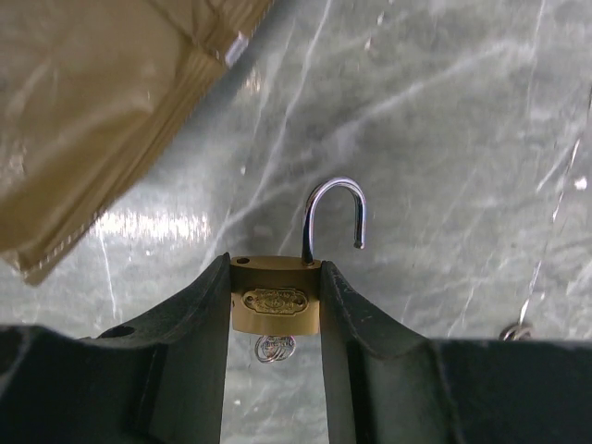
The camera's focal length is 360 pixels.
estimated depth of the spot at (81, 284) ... 7 inches
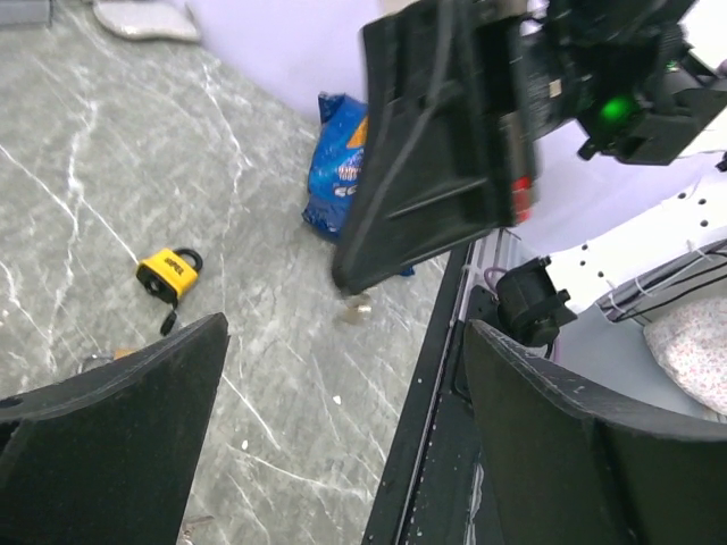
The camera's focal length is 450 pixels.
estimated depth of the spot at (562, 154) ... 28 inches
